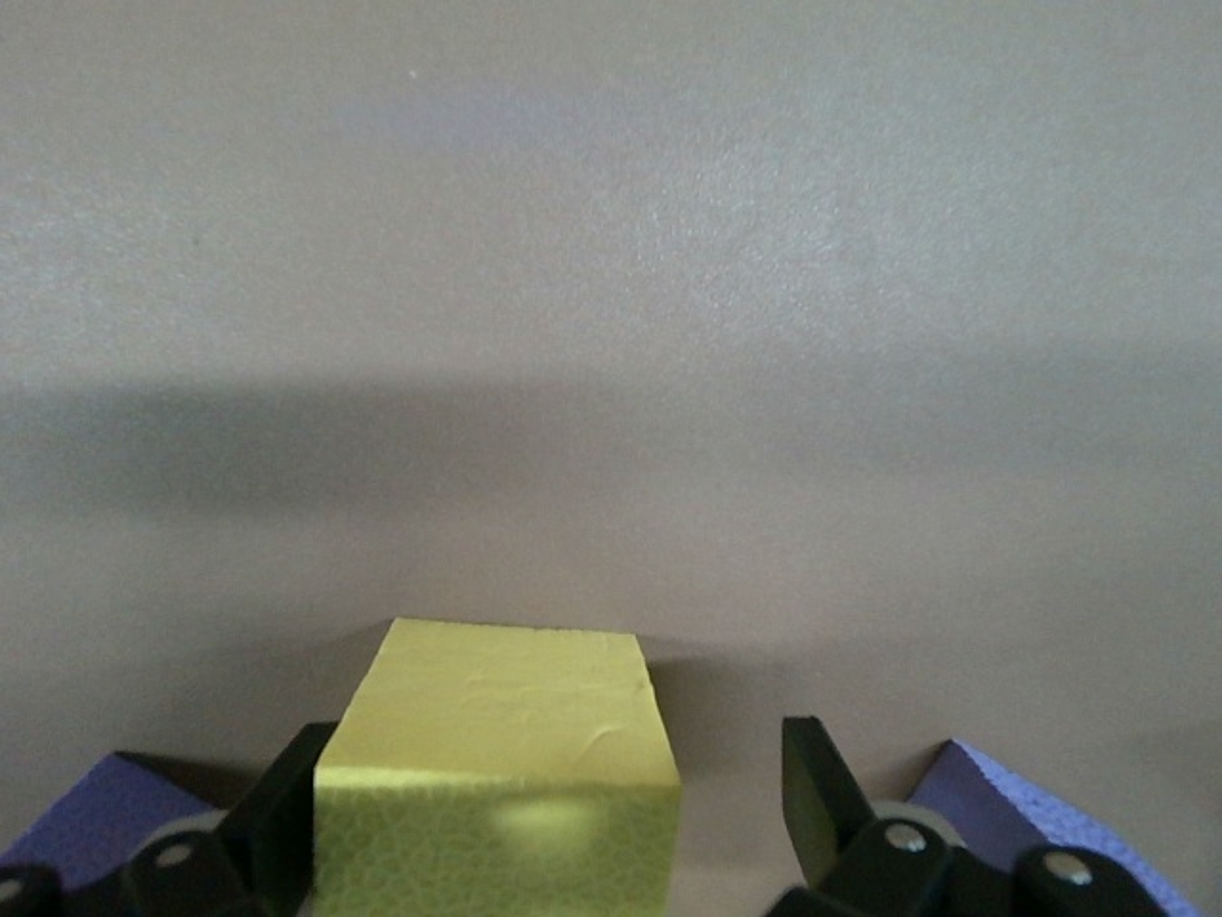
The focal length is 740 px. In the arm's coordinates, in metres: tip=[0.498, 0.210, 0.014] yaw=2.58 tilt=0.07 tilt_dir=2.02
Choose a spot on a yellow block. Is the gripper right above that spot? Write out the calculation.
Yellow block: at (503, 757)
Spot straight below the gripper: (566, 730)
Offset right in the picture ≈ -0.010 m
Offset up in the picture ≈ 0.016 m, after correcting for the viewing angle (in raw pixels, the point is below the landing spot)
Picture right, in the arm's axes = (cos(yaw), sin(yaw)) = (cos(2.58), sin(2.58)) = (-0.846, 0.533)
Picture up, in the arm's axes = (-sin(yaw), cos(yaw)) = (-0.533, -0.846)
Move = offset right * picture right + offset up * picture up = -0.010 * (-0.846, 0.533) + 0.016 * (-0.533, -0.846) = (0.000, -0.019) m
Goal = tip + move = (0.498, 0.210) + (0.000, -0.019) = (0.498, 0.191) m
Length of the move = sqrt(0.000^2 + (-0.019)^2) = 0.019 m
Lined up (within 0.02 m)? 0.019 < 0.02, so yes
